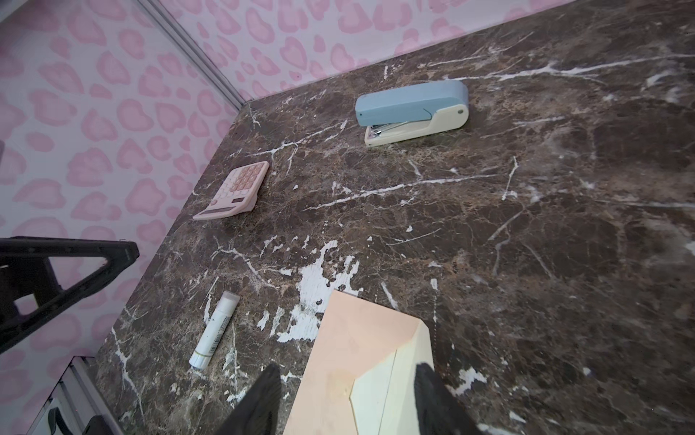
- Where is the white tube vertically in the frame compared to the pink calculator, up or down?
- down
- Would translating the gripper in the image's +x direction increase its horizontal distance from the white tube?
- yes
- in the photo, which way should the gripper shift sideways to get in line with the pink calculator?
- left
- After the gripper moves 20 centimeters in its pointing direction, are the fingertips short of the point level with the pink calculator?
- yes
